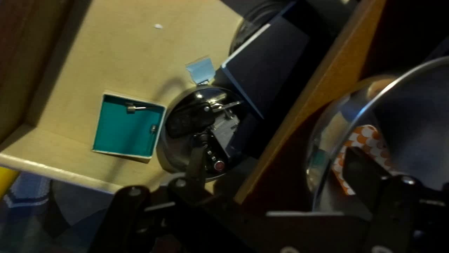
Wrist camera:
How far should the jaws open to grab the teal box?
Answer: 0.070 m, roughly.
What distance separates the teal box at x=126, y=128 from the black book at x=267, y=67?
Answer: About 0.189 m, straight-line.
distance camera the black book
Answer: Maybe 0.319 m.
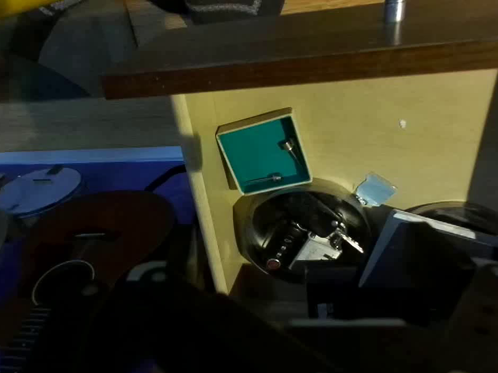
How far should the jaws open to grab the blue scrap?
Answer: 0.033 m, roughly.
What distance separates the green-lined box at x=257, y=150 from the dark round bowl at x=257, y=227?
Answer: About 0.094 m, straight-line.
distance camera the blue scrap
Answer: Maybe 0.372 m.
